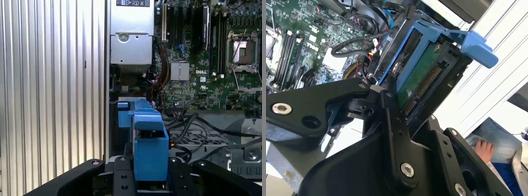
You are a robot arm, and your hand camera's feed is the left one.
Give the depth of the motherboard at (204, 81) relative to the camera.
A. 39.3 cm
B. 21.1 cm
A
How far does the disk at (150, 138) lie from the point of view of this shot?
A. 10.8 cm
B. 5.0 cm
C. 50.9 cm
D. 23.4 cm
A
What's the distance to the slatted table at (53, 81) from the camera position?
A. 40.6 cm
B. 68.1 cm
A
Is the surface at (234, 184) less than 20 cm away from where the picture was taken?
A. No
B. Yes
B
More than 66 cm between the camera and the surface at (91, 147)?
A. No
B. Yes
A
